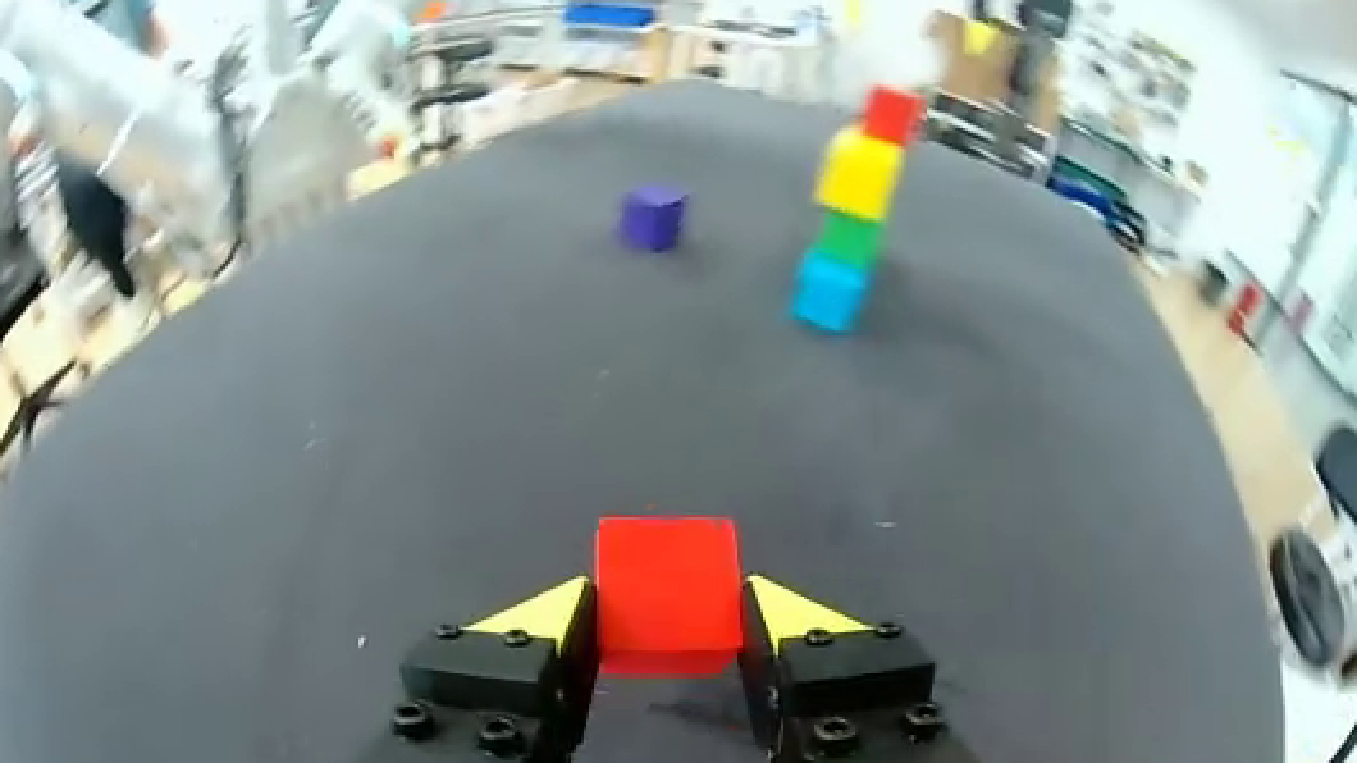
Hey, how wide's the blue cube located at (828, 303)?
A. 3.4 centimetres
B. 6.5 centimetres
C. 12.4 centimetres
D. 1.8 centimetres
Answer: A. 3.4 centimetres
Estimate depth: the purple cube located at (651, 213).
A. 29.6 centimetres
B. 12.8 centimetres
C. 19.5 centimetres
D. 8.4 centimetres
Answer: A. 29.6 centimetres
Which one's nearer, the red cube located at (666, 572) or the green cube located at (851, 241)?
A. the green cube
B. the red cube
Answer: B. the red cube
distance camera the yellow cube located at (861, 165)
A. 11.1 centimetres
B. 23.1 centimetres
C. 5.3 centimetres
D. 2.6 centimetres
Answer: B. 23.1 centimetres
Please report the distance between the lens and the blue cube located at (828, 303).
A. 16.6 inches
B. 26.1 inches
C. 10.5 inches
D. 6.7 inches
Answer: C. 10.5 inches
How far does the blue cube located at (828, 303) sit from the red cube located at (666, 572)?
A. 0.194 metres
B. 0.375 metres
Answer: A. 0.194 metres
